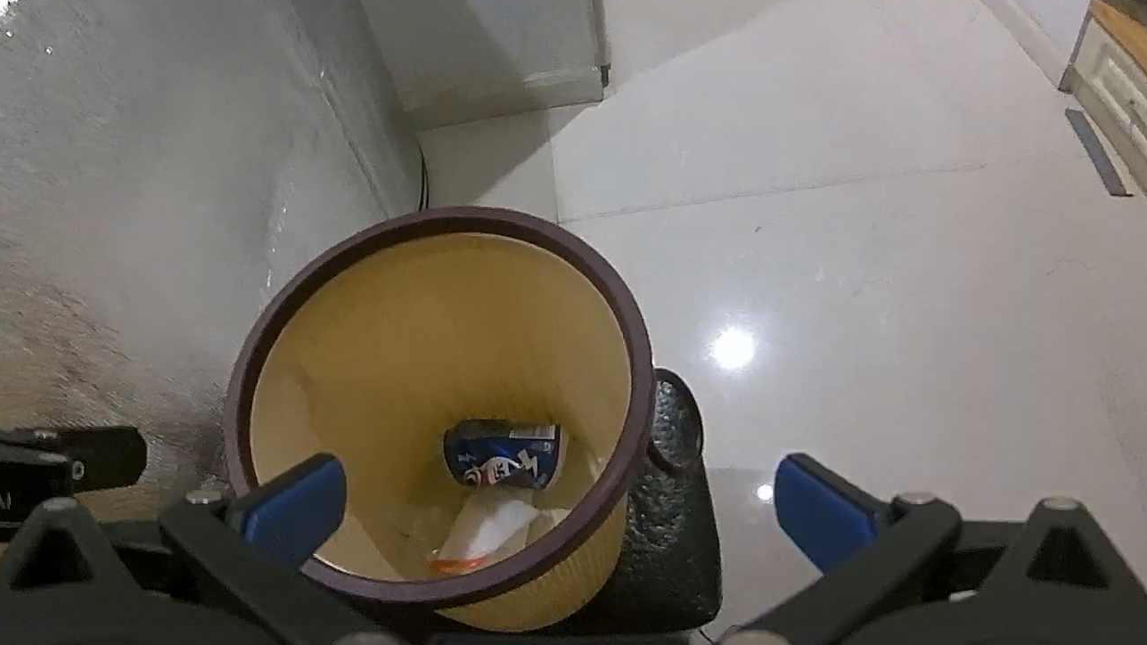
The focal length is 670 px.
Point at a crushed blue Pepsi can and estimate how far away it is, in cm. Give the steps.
Location: (485, 455)
Edge pixels: (444, 453), (564, 456)
Span in the image = √((564 − 444)² + (456 − 453)²) = 120 px
Real span ≈ 10.2 cm
Distance = focal length × real span ÷ span in the image = 670 × 10.2 ÷ 120 = 56.9 cm
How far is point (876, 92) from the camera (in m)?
1.186
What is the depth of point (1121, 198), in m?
0.954
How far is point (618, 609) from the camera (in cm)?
50.6
